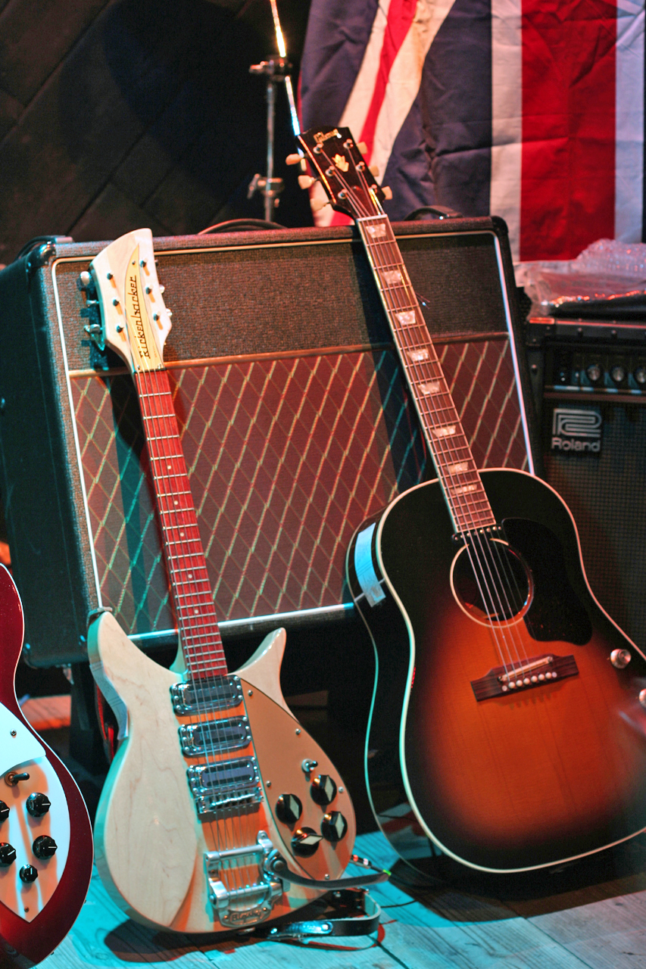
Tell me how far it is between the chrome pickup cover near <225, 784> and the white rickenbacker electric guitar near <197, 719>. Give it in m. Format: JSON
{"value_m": 0.09}
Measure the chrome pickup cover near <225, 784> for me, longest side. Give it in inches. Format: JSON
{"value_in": 3}
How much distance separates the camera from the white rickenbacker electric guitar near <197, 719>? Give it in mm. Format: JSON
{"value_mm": 1689}
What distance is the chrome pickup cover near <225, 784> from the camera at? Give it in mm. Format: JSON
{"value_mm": 1673}
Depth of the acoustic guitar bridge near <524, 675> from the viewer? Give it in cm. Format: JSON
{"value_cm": 177}
